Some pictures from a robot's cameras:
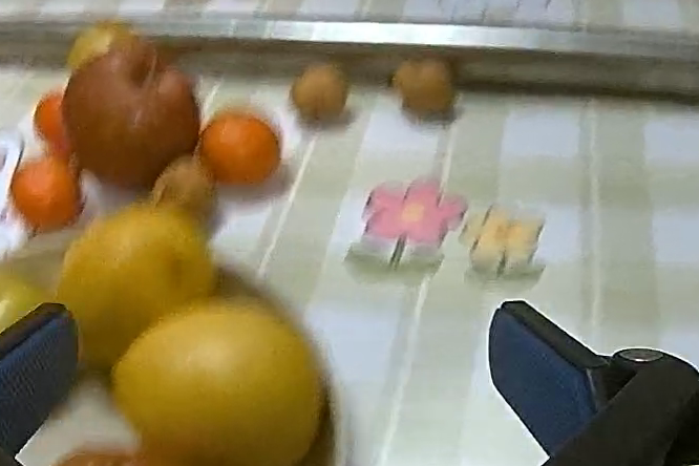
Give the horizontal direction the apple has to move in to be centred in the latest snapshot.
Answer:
right
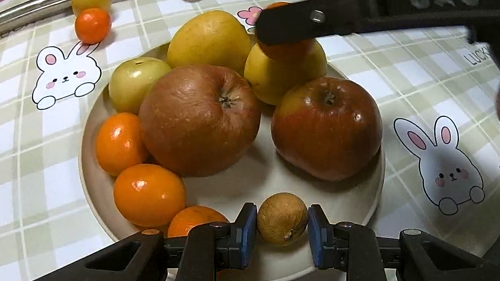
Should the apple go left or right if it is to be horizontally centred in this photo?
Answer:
left
